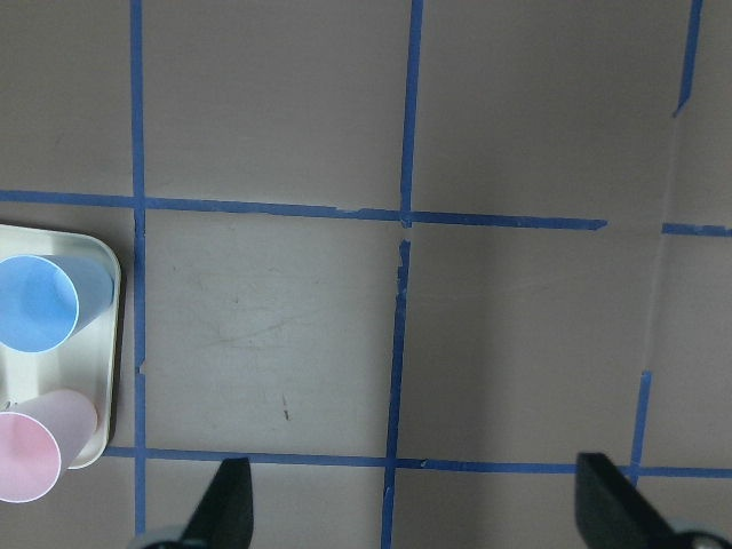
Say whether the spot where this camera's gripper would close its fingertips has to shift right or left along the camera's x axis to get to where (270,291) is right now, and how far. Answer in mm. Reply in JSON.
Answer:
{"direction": "left", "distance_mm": 103}

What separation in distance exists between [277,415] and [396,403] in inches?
4.47

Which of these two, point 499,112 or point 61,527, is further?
point 61,527

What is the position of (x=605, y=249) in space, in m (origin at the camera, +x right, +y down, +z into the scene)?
(0.218, -0.025, 0.490)

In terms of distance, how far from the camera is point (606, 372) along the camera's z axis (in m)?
0.506

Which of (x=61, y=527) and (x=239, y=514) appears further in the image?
(x=61, y=527)

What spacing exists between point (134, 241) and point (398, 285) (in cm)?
24.2

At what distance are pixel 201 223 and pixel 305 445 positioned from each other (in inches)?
9.06

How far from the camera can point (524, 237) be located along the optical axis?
487 mm

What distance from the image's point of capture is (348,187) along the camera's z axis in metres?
0.477

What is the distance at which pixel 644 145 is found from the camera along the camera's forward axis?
0.478 meters

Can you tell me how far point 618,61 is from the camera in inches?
18.42

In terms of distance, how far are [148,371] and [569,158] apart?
43.3 centimetres

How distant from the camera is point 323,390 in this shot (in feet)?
1.645

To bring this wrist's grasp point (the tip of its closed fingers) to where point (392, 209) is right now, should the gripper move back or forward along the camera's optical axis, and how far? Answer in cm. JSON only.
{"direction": "forward", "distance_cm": 32.0}

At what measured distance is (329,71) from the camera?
46.3cm

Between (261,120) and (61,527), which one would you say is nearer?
(261,120)

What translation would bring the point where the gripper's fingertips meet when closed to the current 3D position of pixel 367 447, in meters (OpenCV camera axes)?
(-0.014, 0.107, 0.350)

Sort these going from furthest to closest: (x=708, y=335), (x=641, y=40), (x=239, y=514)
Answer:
(x=708, y=335) > (x=641, y=40) > (x=239, y=514)

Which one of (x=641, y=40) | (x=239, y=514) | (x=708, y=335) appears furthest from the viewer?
(x=708, y=335)

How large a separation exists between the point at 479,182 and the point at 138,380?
1.194 ft

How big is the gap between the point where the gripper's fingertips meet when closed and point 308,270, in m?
0.338

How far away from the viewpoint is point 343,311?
492mm

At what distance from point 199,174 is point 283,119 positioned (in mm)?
89

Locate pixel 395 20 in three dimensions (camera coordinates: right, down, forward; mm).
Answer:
(22, -222, 458)

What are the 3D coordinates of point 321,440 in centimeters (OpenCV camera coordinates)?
(-4.5, 15.7, 50.8)

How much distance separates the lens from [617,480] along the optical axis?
0.127 m
